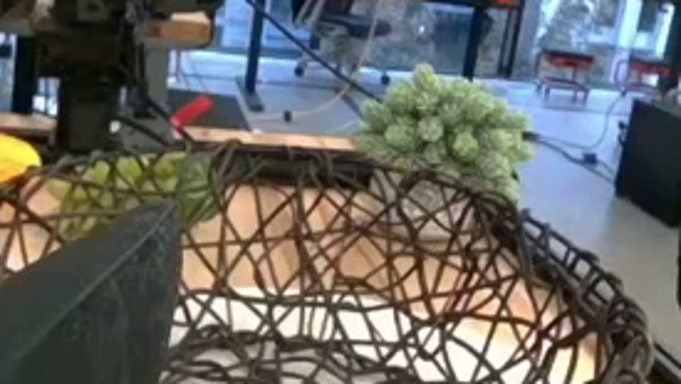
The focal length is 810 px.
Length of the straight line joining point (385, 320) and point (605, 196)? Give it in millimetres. 3377 millimetres.
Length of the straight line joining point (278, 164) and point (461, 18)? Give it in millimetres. 3962 millimetres.
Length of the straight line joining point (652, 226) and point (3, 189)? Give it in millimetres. 3289 millimetres.
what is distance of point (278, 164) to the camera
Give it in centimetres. 78.8 centimetres.
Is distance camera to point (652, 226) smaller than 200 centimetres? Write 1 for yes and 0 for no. 0
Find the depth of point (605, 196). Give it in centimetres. 366.9 centimetres.
